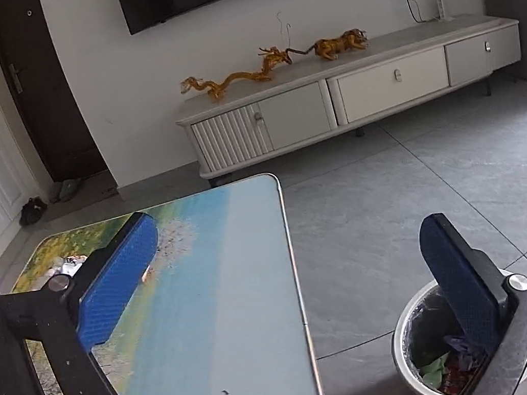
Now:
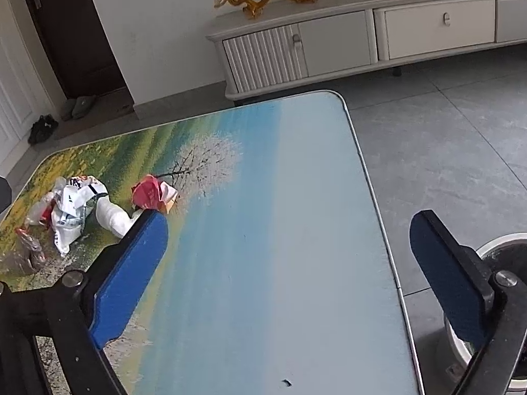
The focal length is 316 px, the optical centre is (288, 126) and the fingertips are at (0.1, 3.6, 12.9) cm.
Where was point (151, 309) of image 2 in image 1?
[133, 350]
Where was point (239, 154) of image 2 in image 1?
[197, 233]
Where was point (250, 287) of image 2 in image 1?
[202, 331]
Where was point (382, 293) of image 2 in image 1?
[294, 328]
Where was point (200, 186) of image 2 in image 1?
[167, 260]
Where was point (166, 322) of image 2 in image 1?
[144, 358]
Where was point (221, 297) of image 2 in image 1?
[182, 339]
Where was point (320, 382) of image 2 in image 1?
[251, 392]
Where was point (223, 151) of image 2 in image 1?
[184, 232]
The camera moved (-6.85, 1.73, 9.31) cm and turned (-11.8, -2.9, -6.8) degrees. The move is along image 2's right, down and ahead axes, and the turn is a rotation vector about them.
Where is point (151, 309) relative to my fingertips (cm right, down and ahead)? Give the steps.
Same point in image 1: (133, 350)
Lens distortion: too large to triangulate
Estimated depth ≈ 21.6 cm
Right of the camera ≈ -11.6 cm
Down from the camera ≈ 15.5 cm
From the fingertips = (right, down, depth) - fingertips = (-11.6, 15.5, 21.6) - (0.1, 3.6, 12.9) = (-11.7, 11.9, 8.7) cm
Would closing now pinch that exact spot? no
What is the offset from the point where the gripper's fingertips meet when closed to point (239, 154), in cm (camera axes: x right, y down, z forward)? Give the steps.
Same point in image 1: (197, 233)
Lens distortion: too large to triangulate
Estimated depth ≈ 37.2 cm
Right of the camera = (x - centre x) * depth / focal length = (239 - 288) * 37.2 / 316 = -5.8 cm
Down from the camera = (y - centre y) * depth / focal length = (154 - 126) * 37.2 / 316 = 3.3 cm
From the fingertips = (right, down, depth) - fingertips = (-5.8, 3.3, 37.2) - (0.1, 3.6, 12.9) = (-5.9, -0.3, 24.3) cm
Would closing now pinch that exact spot? no
